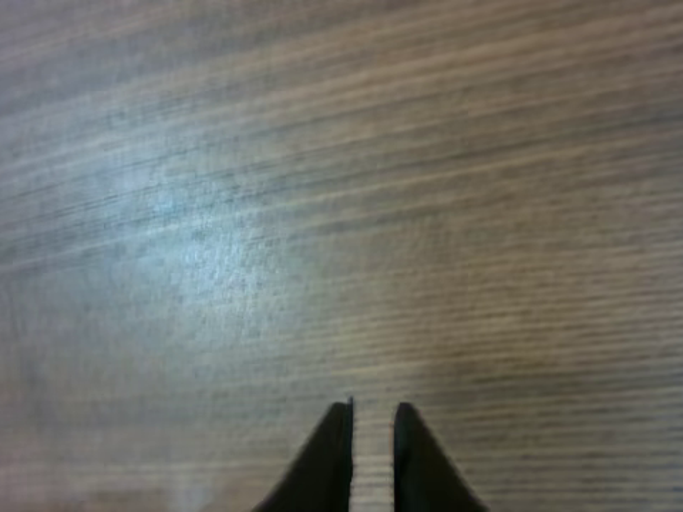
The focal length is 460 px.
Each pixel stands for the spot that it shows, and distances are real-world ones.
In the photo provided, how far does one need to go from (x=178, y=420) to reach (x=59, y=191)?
0.079 metres

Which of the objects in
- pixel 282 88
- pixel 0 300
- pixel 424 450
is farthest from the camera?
pixel 0 300

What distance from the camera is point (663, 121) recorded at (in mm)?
104

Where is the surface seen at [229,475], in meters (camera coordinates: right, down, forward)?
(-0.032, 0.063, 0.134)

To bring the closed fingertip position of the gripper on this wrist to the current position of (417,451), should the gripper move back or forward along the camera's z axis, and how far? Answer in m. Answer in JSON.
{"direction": "back", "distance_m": 0.025}

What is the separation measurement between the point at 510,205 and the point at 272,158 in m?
0.065

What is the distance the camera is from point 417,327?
11.9cm

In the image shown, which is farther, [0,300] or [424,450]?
[0,300]

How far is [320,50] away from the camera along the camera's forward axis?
125 millimetres

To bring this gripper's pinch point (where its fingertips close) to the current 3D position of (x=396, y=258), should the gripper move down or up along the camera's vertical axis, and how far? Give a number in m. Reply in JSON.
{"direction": "up", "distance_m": 0.034}

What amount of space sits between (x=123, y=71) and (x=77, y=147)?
1.06 inches

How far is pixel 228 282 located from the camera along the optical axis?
5.24 inches

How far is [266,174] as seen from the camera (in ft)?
0.427

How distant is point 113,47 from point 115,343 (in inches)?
3.49

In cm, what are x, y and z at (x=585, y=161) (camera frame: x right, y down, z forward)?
(6.0, -2.3, 10.9)

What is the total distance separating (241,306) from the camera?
132mm

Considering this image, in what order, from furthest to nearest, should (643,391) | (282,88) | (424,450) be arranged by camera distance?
(282,88) → (643,391) → (424,450)

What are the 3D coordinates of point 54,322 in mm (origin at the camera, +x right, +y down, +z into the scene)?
(-88, 20, 148)

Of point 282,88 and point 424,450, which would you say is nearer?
point 424,450

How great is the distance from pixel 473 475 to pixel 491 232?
62 mm

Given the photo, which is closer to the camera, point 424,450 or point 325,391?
point 424,450

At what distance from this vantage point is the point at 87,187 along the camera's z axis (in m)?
0.145

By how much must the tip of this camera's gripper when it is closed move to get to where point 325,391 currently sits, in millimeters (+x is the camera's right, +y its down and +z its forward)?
(-11, 2, 31)

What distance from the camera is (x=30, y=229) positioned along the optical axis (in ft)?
0.493

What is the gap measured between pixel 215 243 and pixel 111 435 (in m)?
0.068

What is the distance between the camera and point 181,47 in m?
0.136

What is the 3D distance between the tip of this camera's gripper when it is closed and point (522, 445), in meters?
0.045
